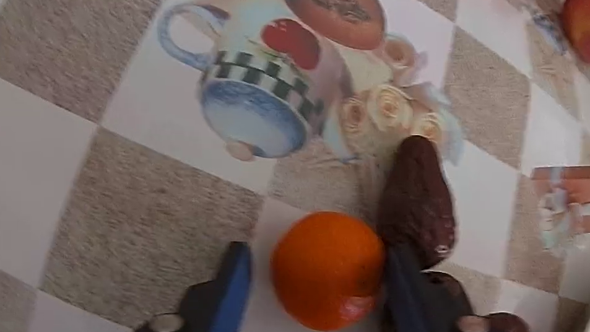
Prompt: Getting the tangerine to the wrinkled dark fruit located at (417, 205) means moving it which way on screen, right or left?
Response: right

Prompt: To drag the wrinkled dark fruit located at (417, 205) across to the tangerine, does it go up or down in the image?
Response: down

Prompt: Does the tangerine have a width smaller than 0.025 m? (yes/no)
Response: No.

